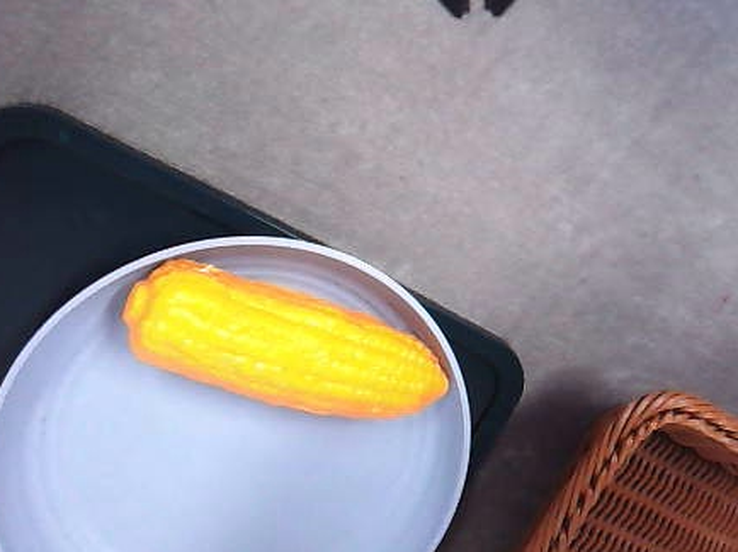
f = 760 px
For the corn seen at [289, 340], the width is 4.6 cm.
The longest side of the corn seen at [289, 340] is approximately 13.7 cm.
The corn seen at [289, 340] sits 30.6 cm from the camera.
